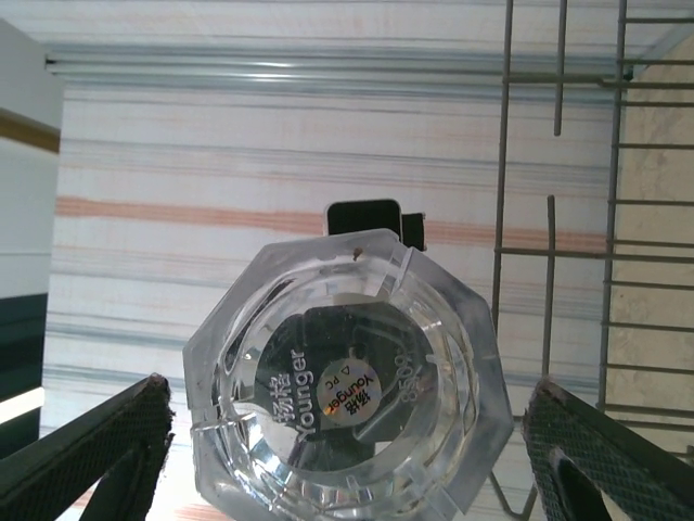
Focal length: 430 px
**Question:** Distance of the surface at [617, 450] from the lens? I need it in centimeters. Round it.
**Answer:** 7 cm from the camera.

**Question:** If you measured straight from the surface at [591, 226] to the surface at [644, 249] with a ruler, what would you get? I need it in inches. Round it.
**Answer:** Roughly 6 in in a straight line.

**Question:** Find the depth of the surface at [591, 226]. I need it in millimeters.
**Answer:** Around 668 mm.

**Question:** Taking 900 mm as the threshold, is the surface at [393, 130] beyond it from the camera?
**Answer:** Nope

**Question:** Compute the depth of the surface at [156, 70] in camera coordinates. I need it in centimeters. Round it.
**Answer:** It's 72 cm away.

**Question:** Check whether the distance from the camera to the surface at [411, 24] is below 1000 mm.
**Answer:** Yep

